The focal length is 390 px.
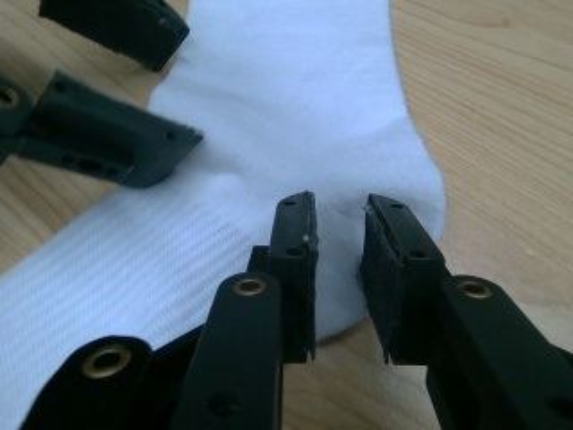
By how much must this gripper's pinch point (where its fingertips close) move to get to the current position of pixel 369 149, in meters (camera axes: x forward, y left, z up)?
(0.003, -0.010, 0.026)

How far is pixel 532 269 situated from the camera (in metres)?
0.109

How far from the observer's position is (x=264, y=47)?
15.2cm

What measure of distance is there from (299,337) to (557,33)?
0.557 feet

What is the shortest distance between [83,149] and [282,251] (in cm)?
6.2

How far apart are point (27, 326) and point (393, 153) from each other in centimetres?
11.2

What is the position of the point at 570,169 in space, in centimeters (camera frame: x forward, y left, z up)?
(12.4, -9.5, 1.5)

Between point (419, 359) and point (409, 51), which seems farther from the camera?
point (409, 51)

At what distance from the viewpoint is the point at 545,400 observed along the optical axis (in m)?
0.045

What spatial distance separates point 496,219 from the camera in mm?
116

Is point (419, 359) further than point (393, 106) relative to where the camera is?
No

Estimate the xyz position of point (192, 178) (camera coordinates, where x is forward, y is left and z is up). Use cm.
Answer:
(12.4, 2.9, 1.2)

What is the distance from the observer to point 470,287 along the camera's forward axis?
67 millimetres

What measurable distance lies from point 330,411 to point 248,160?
7.3 cm

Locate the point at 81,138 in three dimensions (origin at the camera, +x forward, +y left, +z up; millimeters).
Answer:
(102, 52, 19)

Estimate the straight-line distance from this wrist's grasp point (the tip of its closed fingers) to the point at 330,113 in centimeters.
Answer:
4.7

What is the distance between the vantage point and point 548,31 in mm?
156

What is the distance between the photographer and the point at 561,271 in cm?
10.8

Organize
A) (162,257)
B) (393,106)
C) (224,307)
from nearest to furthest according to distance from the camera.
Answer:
(224,307), (162,257), (393,106)

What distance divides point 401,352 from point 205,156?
8.5 cm

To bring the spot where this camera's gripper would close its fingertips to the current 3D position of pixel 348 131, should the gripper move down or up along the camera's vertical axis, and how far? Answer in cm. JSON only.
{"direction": "up", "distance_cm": 3.4}

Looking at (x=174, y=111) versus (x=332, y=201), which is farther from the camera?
(x=174, y=111)

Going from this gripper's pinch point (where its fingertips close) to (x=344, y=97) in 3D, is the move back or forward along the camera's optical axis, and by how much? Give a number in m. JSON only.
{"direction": "forward", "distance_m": 0.026}

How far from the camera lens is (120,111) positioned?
4.06 inches

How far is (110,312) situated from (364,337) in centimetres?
6.2

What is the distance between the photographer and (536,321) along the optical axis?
0.333ft

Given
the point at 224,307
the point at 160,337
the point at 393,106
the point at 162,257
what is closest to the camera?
the point at 224,307
